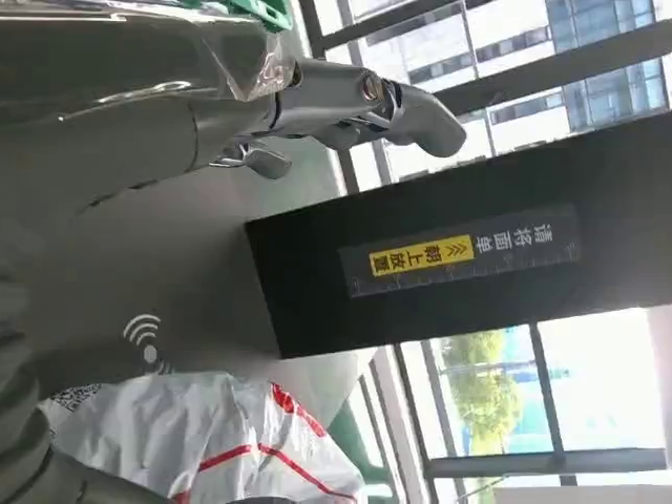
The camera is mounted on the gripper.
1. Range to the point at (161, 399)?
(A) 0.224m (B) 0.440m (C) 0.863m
(A) 0.224m
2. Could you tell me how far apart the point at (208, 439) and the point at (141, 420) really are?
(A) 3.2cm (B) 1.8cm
(A) 3.2cm
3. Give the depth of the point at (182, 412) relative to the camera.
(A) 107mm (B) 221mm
(B) 221mm
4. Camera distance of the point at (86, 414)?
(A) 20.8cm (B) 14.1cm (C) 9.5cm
(A) 20.8cm
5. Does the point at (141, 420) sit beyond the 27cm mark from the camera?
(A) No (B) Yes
(A) No
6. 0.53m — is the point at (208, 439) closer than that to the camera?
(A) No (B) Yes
(B) Yes
